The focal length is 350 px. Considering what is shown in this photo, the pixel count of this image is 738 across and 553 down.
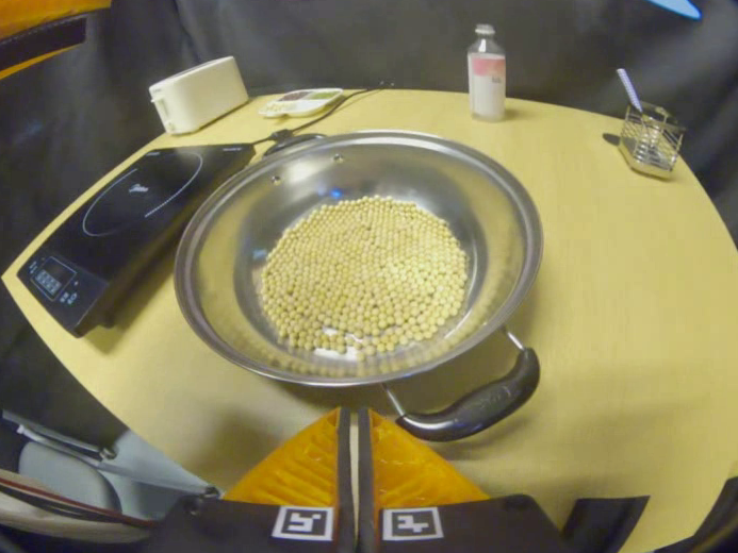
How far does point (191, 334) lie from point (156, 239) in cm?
12.0

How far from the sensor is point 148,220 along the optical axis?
0.305m

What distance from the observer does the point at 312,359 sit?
0.232 m

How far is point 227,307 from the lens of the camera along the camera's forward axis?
0.763 ft

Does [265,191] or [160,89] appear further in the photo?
[160,89]

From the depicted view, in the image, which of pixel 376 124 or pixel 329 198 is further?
pixel 376 124

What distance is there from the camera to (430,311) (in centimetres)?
25.5

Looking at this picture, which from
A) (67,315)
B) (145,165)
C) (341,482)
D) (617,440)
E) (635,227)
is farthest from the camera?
(145,165)

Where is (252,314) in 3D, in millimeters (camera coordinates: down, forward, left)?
(34, 254, 90)

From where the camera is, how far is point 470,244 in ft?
0.942

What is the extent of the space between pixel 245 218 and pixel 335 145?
12.1 cm

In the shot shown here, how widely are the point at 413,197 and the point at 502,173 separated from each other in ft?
0.316

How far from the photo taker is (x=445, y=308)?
0.253 meters

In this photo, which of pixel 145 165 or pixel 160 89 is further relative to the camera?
pixel 160 89

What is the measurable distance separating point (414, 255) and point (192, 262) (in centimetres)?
18.2

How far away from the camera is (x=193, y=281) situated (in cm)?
21.7

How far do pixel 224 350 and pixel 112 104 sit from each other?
858 mm

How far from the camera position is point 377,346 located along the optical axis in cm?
24.0

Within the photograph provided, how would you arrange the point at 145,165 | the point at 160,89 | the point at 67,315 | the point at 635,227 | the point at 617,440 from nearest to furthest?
1. the point at 617,440
2. the point at 67,315
3. the point at 635,227
4. the point at 145,165
5. the point at 160,89

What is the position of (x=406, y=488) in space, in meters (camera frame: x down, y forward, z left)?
(0.075, 0.086, -0.012)

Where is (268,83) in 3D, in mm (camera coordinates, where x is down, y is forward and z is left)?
(-578, 735, 258)

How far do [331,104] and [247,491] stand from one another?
71.1cm

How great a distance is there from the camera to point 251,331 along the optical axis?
235mm
